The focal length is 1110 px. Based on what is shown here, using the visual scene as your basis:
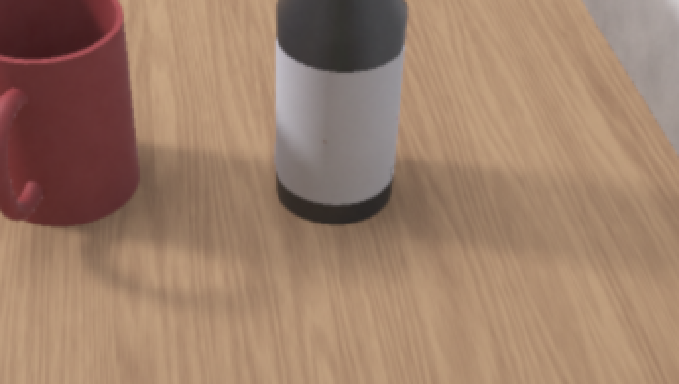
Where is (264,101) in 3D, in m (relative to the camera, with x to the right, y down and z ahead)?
(-0.046, -0.055, 0.675)

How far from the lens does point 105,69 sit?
21.25 inches

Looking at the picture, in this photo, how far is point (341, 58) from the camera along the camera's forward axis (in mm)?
524

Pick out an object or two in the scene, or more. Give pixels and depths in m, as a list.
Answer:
- bottle (339, 71): 0.529 m
- mug (54, 99): 0.531 m

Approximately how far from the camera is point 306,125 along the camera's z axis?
555mm

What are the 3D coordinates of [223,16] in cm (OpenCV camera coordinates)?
(-7.8, -11.7, 74.6)

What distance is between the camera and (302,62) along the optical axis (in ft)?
1.747

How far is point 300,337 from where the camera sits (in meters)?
0.532

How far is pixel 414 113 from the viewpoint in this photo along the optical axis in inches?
26.48

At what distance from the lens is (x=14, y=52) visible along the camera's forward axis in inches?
23.21

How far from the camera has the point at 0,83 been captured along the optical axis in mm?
527
